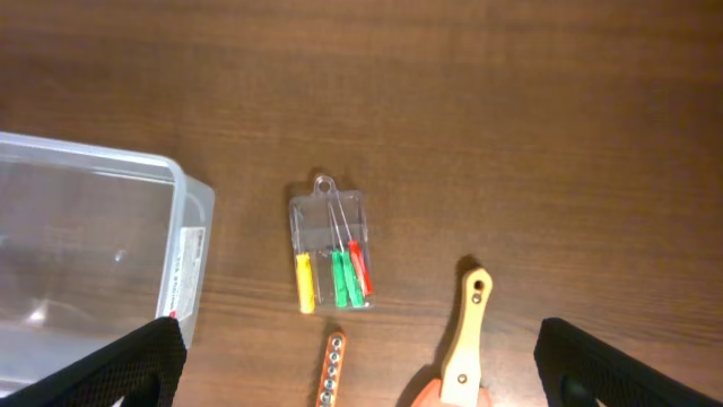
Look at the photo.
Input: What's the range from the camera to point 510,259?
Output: about 37.0 centimetres
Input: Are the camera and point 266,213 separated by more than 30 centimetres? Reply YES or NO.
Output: YES
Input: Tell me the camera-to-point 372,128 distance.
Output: about 38.0 centimetres
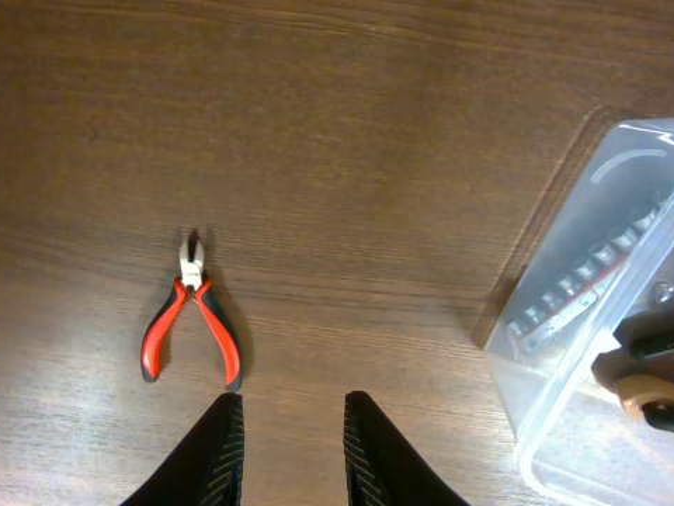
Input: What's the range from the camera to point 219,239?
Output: about 28.7 centimetres
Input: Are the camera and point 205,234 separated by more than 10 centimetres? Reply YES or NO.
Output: YES
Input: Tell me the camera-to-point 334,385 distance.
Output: about 32.1 centimetres
